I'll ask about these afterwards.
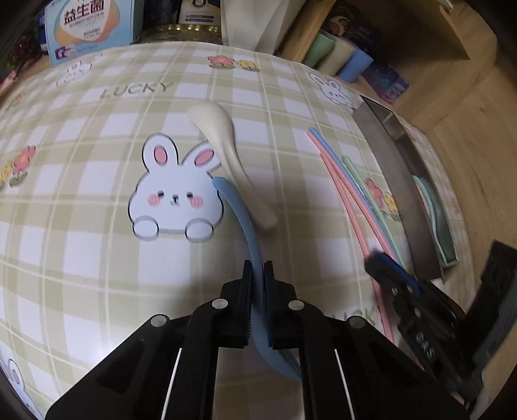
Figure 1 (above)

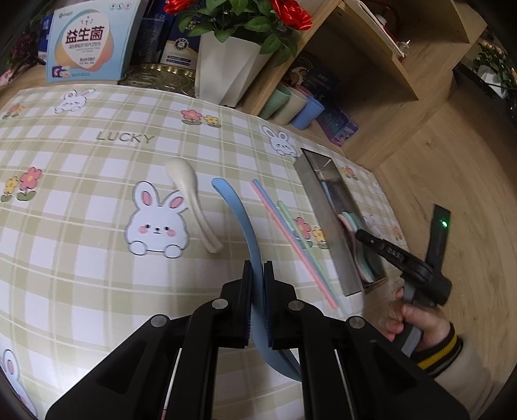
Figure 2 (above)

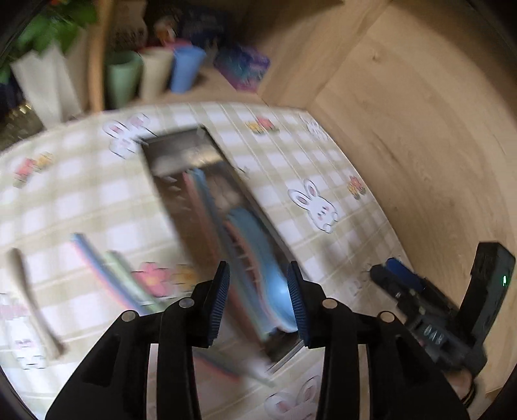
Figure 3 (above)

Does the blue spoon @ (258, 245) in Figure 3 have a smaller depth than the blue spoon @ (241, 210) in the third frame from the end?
No

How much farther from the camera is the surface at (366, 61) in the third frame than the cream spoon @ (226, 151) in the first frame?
17.3 cm

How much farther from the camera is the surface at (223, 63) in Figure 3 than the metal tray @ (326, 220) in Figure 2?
15.7 cm

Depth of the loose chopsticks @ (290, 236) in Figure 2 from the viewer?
28.4 cm

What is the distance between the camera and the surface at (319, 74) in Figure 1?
31.2 cm

